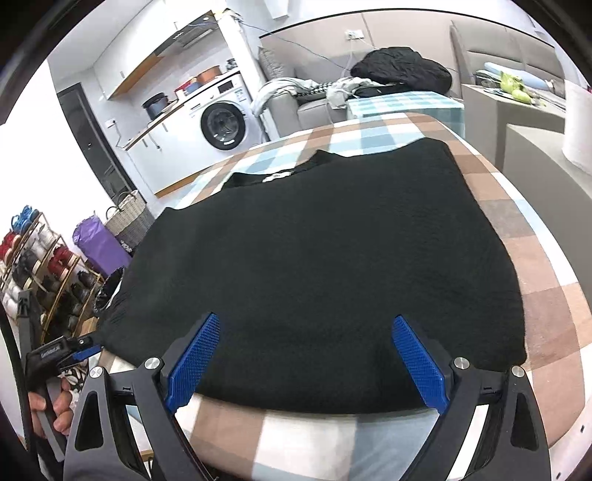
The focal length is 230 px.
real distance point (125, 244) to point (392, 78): 2.54 m.
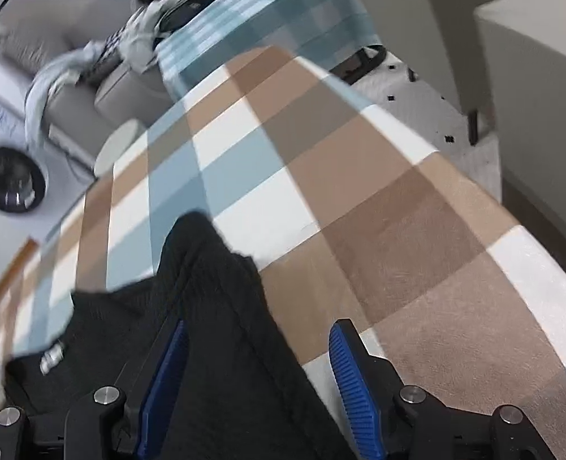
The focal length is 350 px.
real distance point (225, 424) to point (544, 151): 0.25 m.
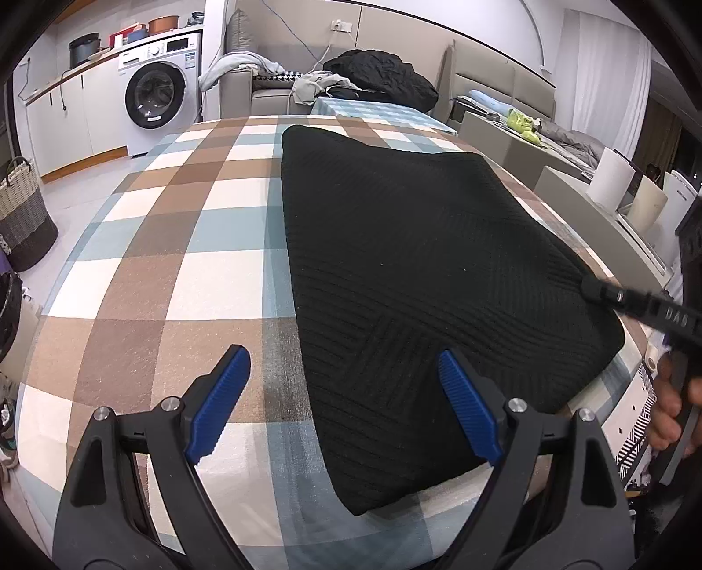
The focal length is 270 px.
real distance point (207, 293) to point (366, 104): 1.53 m.
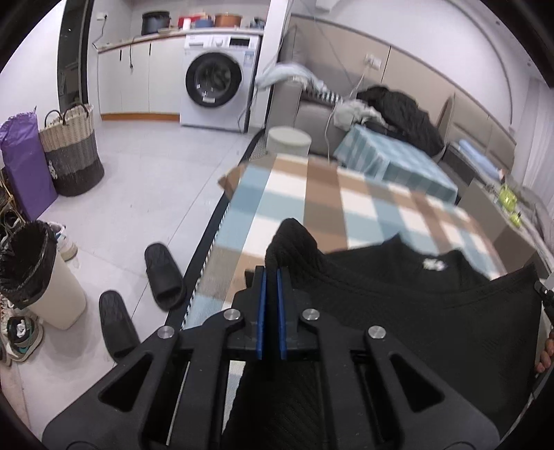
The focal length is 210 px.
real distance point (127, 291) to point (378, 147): 1.38 m.
